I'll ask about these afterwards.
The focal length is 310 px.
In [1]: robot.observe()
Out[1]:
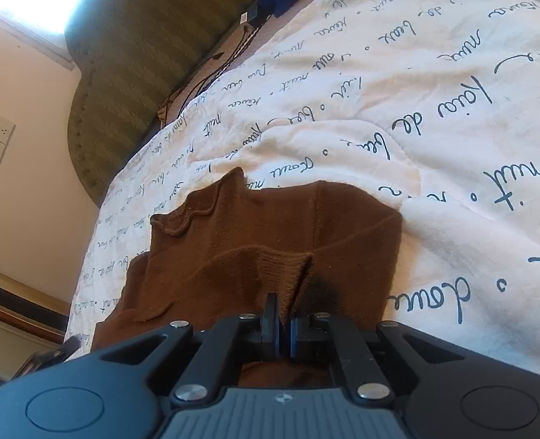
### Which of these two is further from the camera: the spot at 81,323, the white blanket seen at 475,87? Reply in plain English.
Looks like the spot at 81,323.

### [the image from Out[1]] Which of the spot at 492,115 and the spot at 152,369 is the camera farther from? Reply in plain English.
The spot at 492,115 is the more distant one.

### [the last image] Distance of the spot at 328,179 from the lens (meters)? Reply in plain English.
About 0.220 meters.

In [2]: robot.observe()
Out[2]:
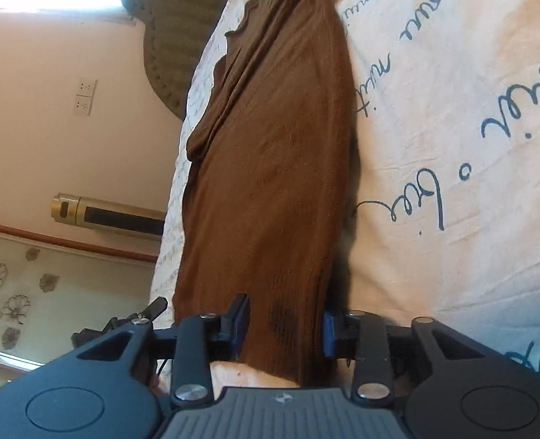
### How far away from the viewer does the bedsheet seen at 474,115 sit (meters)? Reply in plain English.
I'd say 0.073 meters.

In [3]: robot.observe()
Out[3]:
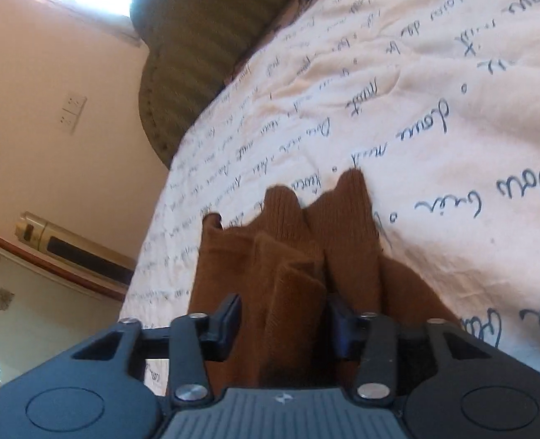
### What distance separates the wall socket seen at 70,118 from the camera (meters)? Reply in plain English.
I'd estimate 1.057 meters.

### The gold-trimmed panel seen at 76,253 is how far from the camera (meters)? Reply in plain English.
That's 1.074 meters.

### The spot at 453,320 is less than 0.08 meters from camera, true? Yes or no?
No.

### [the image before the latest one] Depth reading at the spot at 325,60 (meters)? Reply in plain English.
About 0.169 meters from the camera.

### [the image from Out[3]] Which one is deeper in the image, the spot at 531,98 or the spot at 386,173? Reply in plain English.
The spot at 386,173 is deeper.

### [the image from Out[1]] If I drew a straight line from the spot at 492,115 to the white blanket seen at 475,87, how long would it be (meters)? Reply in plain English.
Roughly 0.028 meters.

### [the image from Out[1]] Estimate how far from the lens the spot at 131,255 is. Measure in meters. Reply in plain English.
Approximately 0.459 meters.

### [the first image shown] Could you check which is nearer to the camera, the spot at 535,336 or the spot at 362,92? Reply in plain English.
That's the spot at 535,336.

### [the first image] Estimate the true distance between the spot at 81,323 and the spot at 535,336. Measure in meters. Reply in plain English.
They're about 0.672 meters apart.

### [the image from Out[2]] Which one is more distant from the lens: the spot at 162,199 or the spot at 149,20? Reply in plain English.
The spot at 162,199 is farther.

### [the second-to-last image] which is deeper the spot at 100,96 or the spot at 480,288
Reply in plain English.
I'd go with the spot at 100,96.

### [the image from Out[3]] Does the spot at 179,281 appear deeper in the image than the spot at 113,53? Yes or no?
No.

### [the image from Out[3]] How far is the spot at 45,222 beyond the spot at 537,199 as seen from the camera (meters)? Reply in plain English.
Something like 0.963 meters.

